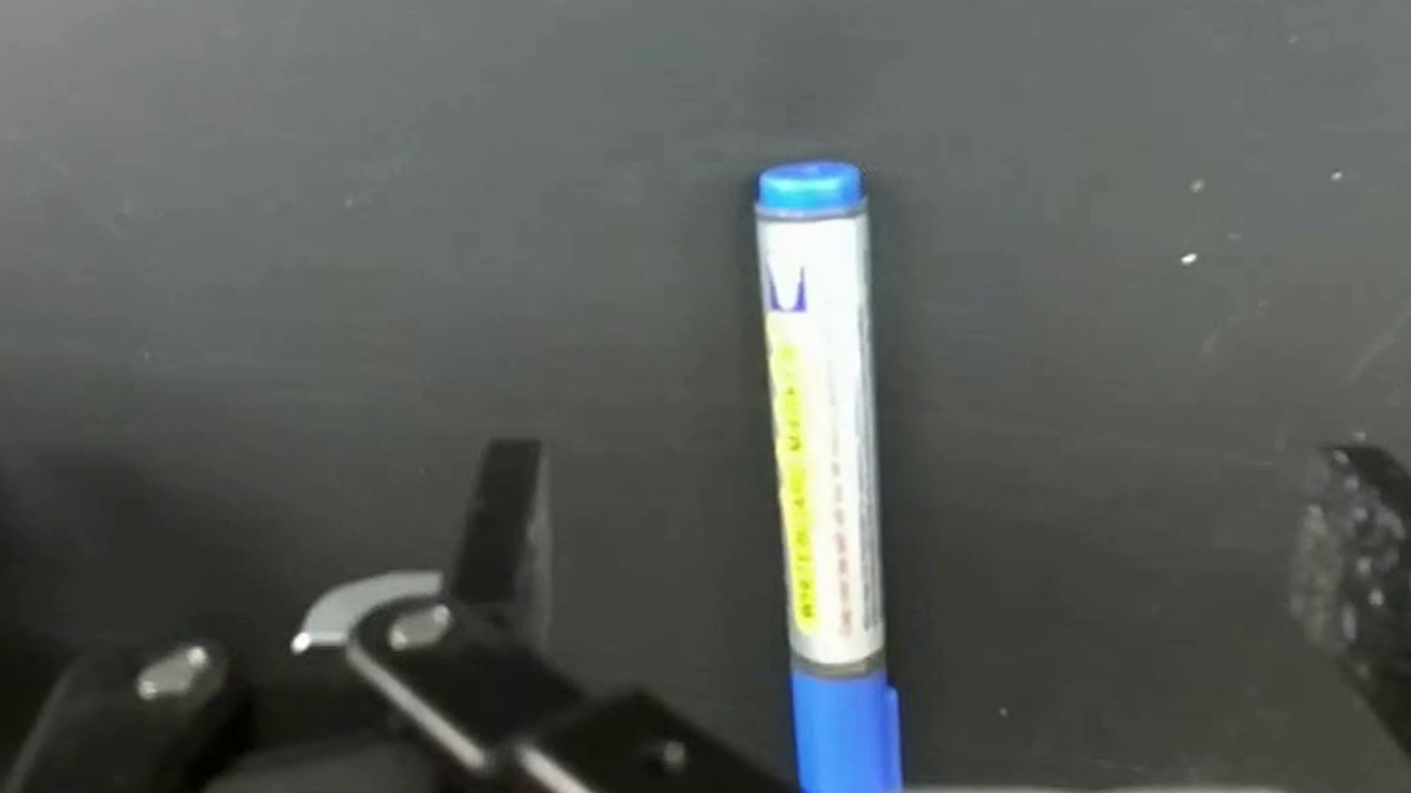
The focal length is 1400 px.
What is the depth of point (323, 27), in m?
0.24
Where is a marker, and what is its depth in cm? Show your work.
Position in the image: (811, 193)
Edges: (778, 492), (875, 485)
Span in the image = sqrt((875 - 778)**2 + (492 - 485)**2) = 97 px
True span ~ 1.7 cm
Distance = focal length * true span / span in the image = 1400 * 1.7 / 97 = 24.5 cm
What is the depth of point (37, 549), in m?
0.27
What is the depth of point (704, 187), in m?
0.25
